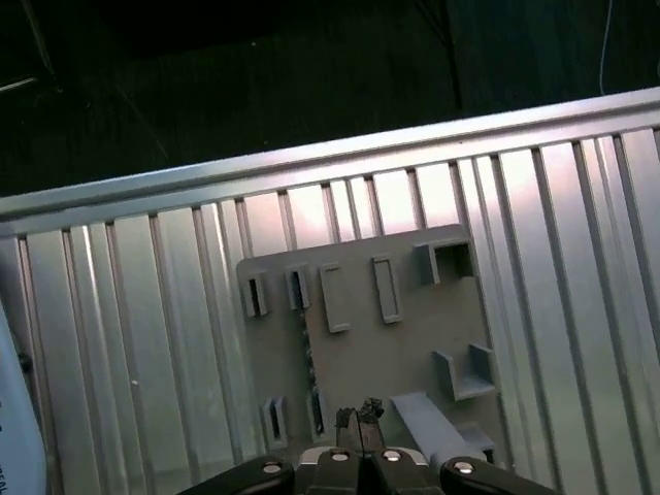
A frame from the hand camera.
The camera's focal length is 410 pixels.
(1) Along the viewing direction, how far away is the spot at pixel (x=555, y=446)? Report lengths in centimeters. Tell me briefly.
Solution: The spot at pixel (x=555, y=446) sits 36.5 centimeters from the camera.
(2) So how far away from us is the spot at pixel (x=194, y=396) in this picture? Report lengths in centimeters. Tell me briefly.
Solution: The camera is separated from the spot at pixel (x=194, y=396) by 36.1 centimeters.
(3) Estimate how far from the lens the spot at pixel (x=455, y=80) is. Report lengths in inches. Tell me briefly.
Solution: The distance between the lens and the spot at pixel (x=455, y=80) is 47.6 inches.
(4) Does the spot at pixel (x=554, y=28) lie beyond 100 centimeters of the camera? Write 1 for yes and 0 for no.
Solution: 1
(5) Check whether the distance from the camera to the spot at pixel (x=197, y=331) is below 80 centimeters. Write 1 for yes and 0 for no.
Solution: 1
